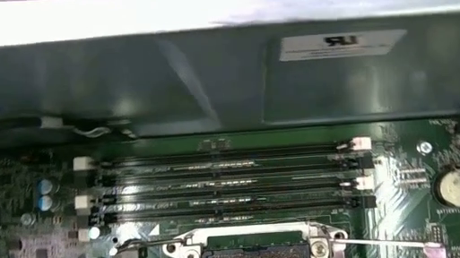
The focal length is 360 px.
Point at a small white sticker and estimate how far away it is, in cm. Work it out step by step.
Pixel: (371, 43)
Opposite edges: (281, 49), (396, 41)
Size in pixels = sqrt((396 - 281)^2 + (49 - 41)^2) = 115 px
Actual size: about 3.0 cm
Depth = focal length * actual size / size in pixels = 360 * 3.0 / 115 = 9.4 cm
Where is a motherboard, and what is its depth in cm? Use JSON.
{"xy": [99, 242], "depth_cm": 20.1}
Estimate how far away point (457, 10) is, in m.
0.054
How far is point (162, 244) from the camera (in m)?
0.199
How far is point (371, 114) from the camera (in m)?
0.192
